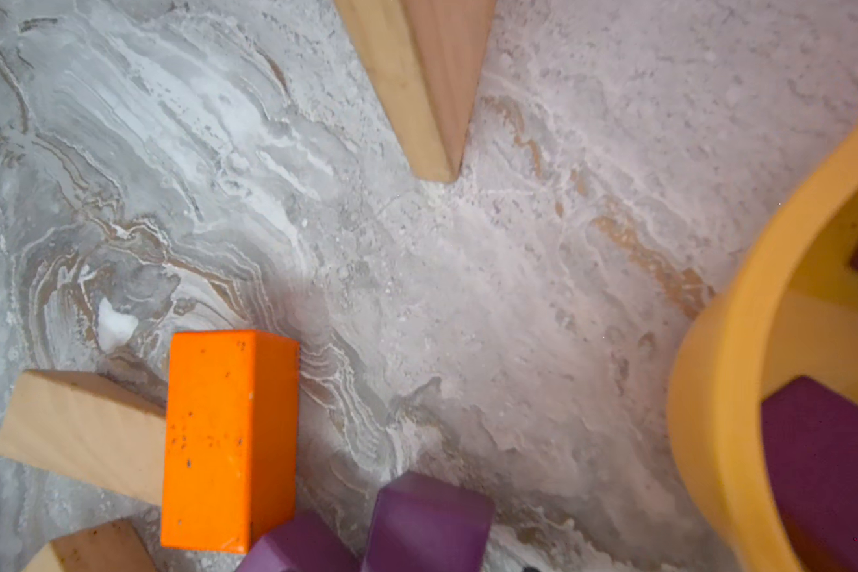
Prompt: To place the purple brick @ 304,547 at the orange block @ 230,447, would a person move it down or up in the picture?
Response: Up

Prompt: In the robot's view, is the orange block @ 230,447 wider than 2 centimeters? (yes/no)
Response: Yes

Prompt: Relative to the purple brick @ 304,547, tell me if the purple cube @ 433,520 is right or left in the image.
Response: Right

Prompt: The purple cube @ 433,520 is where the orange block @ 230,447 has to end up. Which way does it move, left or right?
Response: Right

